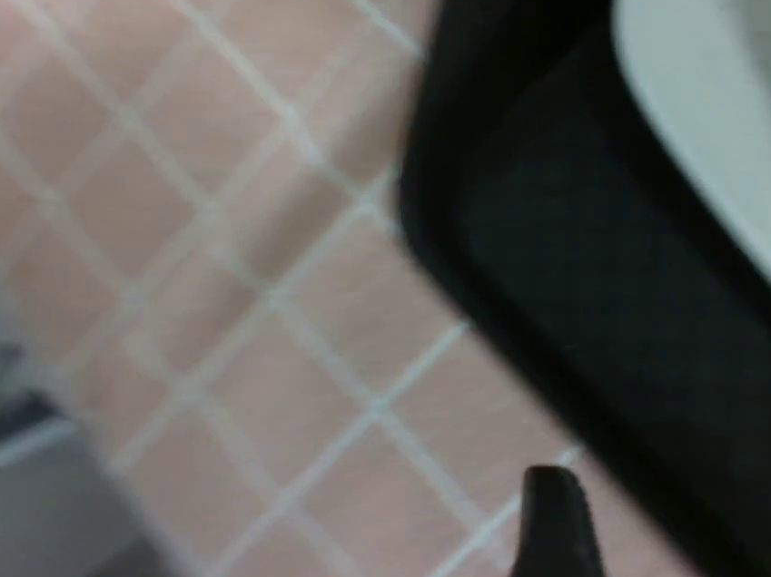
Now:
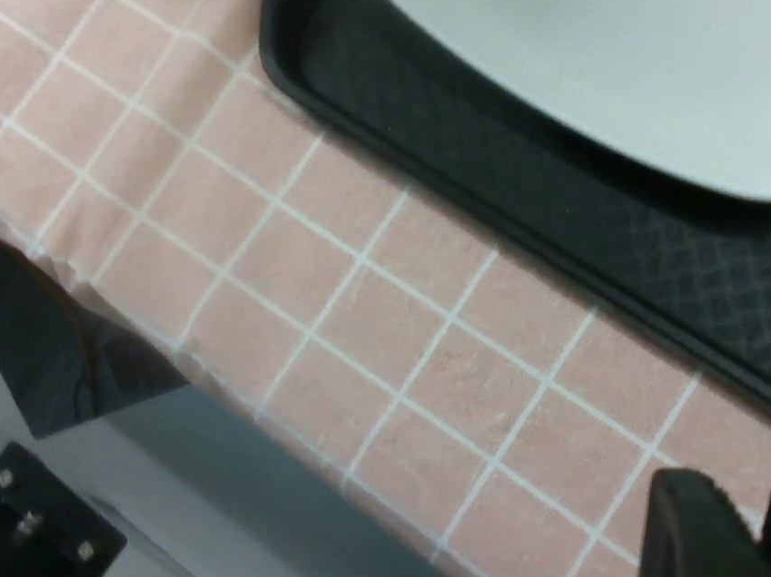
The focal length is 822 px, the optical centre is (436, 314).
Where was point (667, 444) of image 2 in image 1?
out of view
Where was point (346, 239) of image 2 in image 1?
[472, 498]
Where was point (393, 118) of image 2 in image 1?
[578, 322]
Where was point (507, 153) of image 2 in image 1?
[767, 435]
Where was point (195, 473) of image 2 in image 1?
hidden
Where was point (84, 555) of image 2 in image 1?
out of view
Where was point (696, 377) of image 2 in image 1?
out of view
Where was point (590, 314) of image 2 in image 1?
out of view
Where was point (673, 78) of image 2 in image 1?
out of view
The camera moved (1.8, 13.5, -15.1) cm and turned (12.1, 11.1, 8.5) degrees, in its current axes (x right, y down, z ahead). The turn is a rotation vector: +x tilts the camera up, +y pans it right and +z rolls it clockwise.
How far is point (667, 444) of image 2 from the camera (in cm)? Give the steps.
In image 1: out of view, so can't triangulate
Estimated depth ≈ 33.3 cm
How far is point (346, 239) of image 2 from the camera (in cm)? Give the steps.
In image 1: (472, 498)
Lens distortion: small
Corrected for the turn = (472, 498) rotated by (-12.1, -11.1, -8.5) degrees = (351, 699)
Disparity in y = 699 − 239 = 460 px
Pixels from centre = 699 − 314 = 385 px
Depth = (focal length × move down − pixels from centre × move ahead) / disparity = (822 × 13.5 − 385 × (-15.1)) / 460 = (11097 − (-5813.5)) / 460 = 16910.5 / 460 = 36.8 cm
